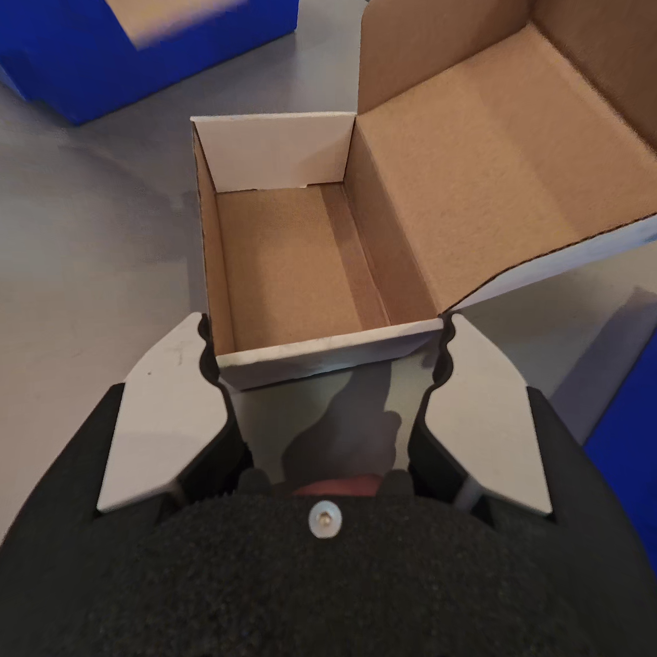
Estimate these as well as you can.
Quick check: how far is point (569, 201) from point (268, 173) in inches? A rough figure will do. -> 7
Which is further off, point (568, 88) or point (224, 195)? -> point (224, 195)
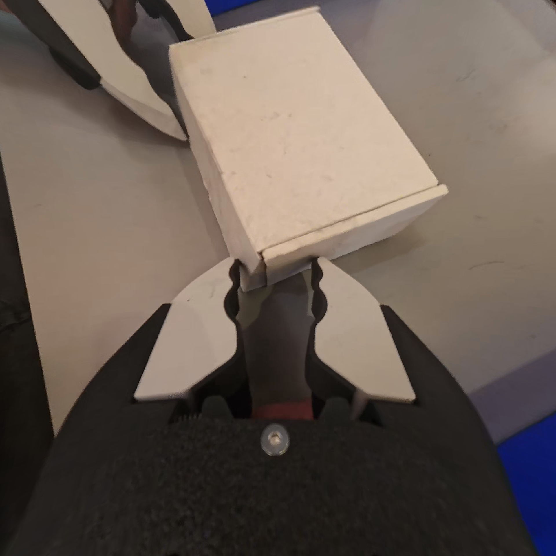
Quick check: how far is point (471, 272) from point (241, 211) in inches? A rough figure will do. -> 7
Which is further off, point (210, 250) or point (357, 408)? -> point (210, 250)
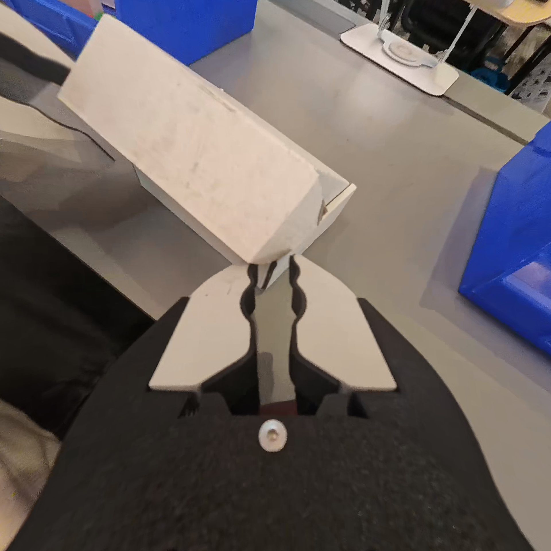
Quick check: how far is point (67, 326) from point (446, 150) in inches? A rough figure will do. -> 21
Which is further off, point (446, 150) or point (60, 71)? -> point (446, 150)
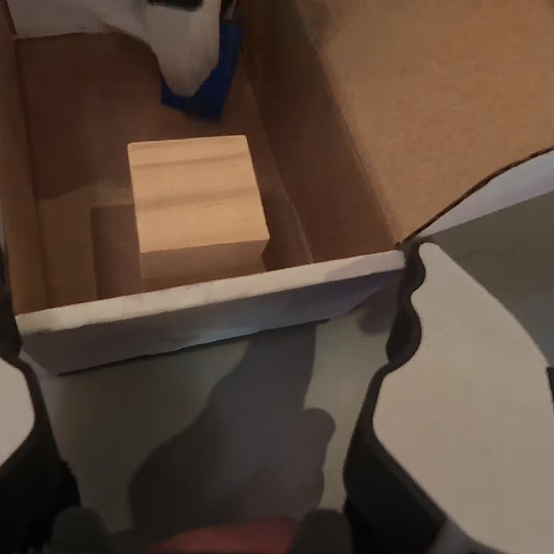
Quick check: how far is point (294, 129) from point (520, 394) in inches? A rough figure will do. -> 5
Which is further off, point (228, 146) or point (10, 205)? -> point (228, 146)
